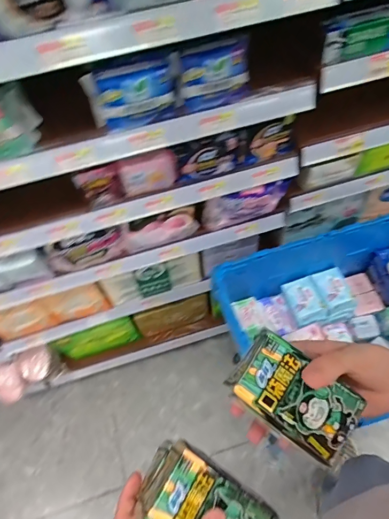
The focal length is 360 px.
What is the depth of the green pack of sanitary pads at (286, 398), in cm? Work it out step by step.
Edges: (241, 359), (347, 439)
Physical span ≈ 11.9 cm
Apparent span = sqrt((347 - 241)^2 + (439 - 359)^2) = 133 px
Depth = focal length * physical span / apparent span = 360 * 11.9 / 133 = 32.2 cm
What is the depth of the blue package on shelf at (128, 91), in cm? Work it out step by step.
Edges: (84, 92), (178, 64)
Physical span ≈ 16.0 cm
Apparent span = sqrt((178 - 84)^2 + (92 - 64)^2) = 98 px
Depth = focal length * physical span / apparent span = 360 * 16.0 / 98 = 58.8 cm
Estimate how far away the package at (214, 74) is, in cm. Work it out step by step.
Edges: (214, 41), (214, 108)
Physical span ≈ 11.1 cm
Apparent span = 108 - 41 = 67 px
Depth = focal length * physical span / apparent span = 360 * 11.1 / 67 = 59.6 cm
